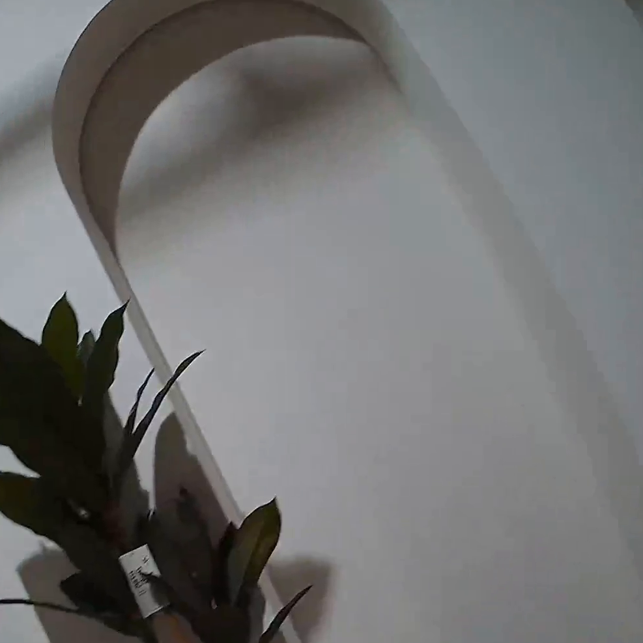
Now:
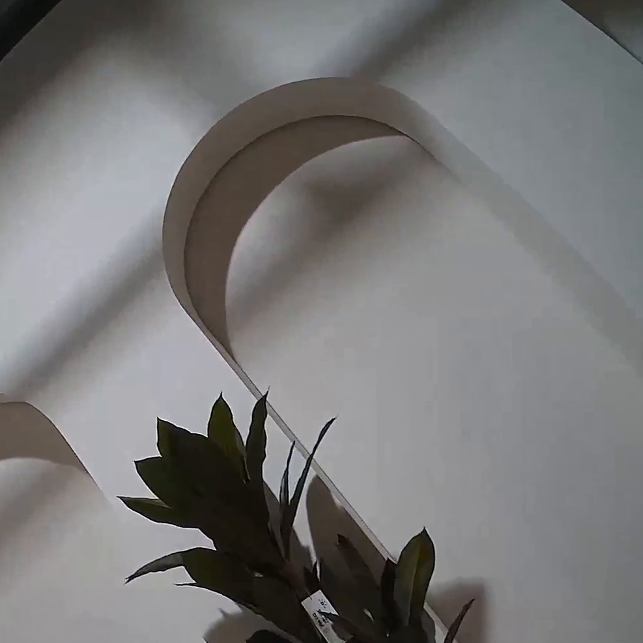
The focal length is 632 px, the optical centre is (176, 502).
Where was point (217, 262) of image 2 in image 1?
[120, 141]
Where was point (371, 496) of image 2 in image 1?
[233, 446]
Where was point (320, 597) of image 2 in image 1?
[144, 553]
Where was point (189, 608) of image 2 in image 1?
[2, 535]
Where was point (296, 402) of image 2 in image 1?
[170, 322]
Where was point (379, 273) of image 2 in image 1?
[298, 195]
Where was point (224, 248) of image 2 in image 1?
[131, 125]
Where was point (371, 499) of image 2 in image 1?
[232, 450]
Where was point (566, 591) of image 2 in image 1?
[414, 590]
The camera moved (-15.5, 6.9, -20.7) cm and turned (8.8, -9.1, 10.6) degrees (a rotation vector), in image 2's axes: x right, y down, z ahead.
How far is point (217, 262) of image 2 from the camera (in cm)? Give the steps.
Same point in image 1: (120, 141)
Lens distortion: too large to triangulate
Depth ≈ 187.6 cm
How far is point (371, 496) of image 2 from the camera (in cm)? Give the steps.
Same point in image 1: (233, 446)
Lens distortion: small
Corrected for the turn = (233, 446) rotated by (-8.8, 9.1, -10.6) degrees = (333, 524)
Disparity in x = 333 - 371 = -38 px
Pixels from centre = 333 - 176 = 157 px
Depth = (focal length · move right - pixels from centre · move ahead) / disparity = (632 · (-15.5) - 157 · (-20.7)) / (-38) = (-9796 - (-3249.9)) / (-38) = -6546.1 / (-38) = 172.3 cm
